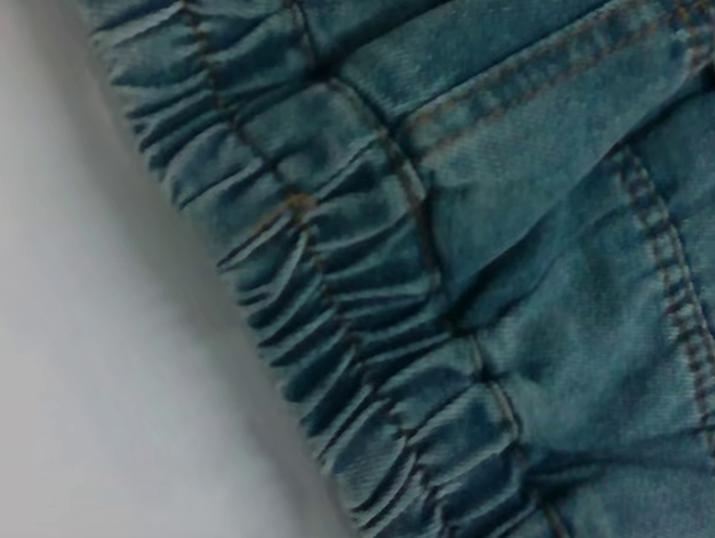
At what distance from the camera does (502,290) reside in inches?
8.53

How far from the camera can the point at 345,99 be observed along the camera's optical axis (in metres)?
0.186

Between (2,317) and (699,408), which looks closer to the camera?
(2,317)

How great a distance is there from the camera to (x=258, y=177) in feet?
0.599

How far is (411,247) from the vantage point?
19.6 centimetres

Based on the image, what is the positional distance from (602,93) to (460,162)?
0.130ft

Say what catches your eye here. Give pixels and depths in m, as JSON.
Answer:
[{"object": "ruffled waist", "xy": [324, 280], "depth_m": 0.190}]

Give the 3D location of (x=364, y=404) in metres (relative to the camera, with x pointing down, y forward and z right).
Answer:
(0.030, 0.201, 0.002)

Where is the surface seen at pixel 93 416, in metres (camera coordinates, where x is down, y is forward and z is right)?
(0.030, 0.187, -0.055)

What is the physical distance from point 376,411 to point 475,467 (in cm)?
3.0

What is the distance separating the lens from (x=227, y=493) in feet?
0.652

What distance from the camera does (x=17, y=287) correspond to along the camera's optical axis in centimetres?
18.0

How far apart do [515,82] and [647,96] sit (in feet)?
0.116

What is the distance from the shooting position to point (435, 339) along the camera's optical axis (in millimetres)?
209

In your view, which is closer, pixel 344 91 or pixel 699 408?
pixel 344 91

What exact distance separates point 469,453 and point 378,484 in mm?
23

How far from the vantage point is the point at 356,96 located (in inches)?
7.37
